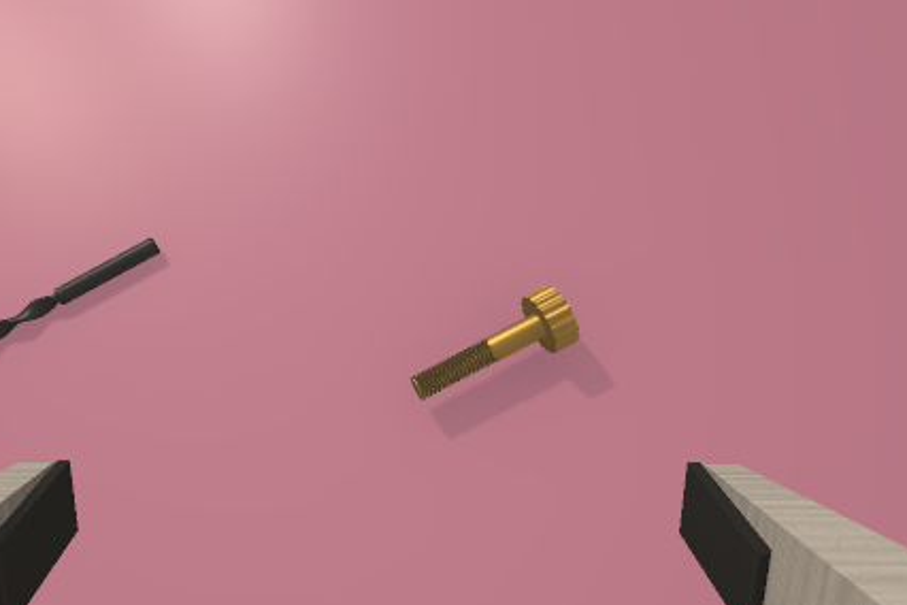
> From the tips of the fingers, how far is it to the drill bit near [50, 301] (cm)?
It's 16.6 cm.
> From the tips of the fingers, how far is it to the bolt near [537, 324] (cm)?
It's 12.0 cm.
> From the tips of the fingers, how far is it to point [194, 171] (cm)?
It's 17.7 cm.
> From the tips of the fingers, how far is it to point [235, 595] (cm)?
It's 11.6 cm.
